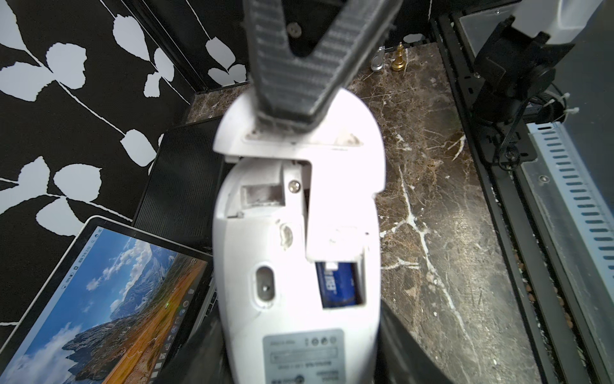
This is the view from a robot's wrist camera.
Q1. Tell me the distance from the camera to pixel (170, 358). Tell me briefly.
A1. Depth: 364 mm.

Q2. Pixel (171, 372) to pixel (275, 251), how far? Answer in a sentence.
A2. It's about 42 mm.

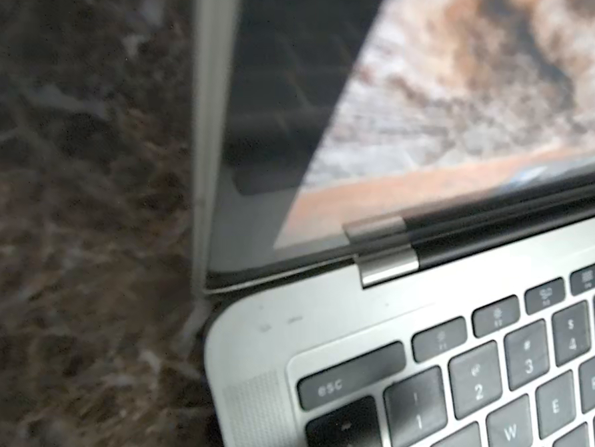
Q3. Tell me the distance from the camera to pixel (105, 406). Tell me briefly.
A3. Depth: 95 mm.

Q4. Pixel (57, 424) to pixel (12, 89), how far? Answer in a sentence.
A4. It's about 55 mm.

